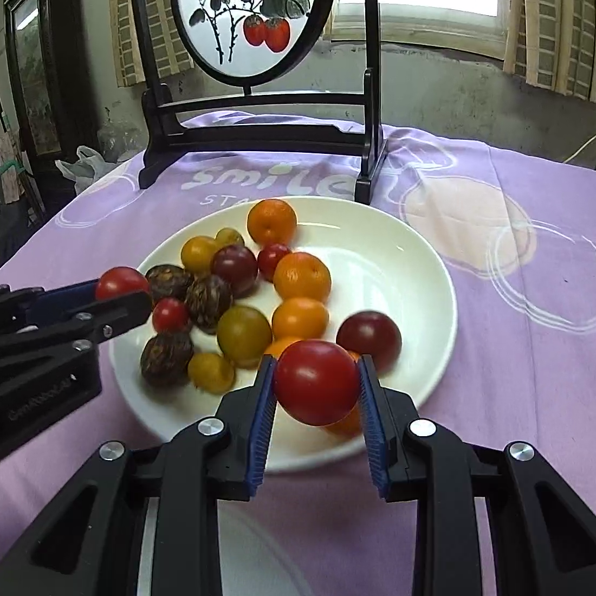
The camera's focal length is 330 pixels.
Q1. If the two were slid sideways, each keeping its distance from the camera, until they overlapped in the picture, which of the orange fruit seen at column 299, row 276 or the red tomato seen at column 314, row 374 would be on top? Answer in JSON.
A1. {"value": "the red tomato"}

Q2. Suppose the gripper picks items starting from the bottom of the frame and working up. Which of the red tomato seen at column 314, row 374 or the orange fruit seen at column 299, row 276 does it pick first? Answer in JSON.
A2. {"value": "the red tomato"}

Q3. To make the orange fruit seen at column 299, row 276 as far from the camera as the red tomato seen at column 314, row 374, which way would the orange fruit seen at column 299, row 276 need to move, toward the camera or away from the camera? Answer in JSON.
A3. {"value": "toward the camera"}

